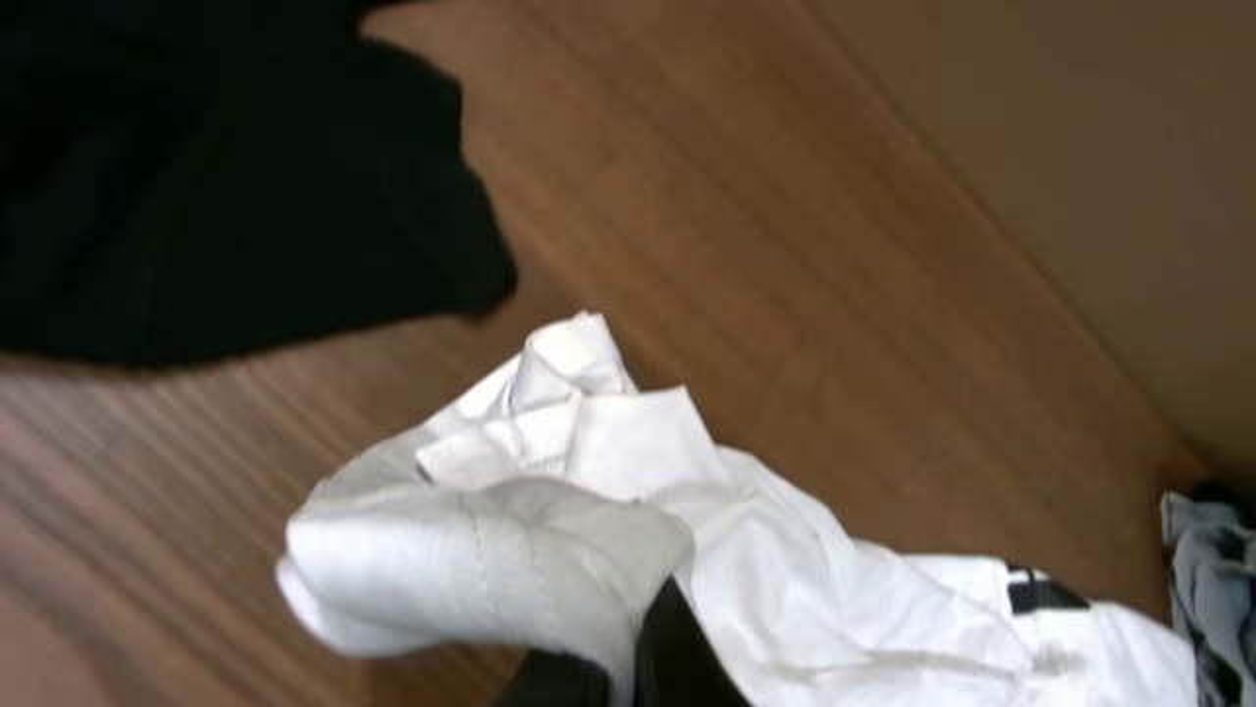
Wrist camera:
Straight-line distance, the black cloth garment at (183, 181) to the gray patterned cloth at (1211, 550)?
~32 inches
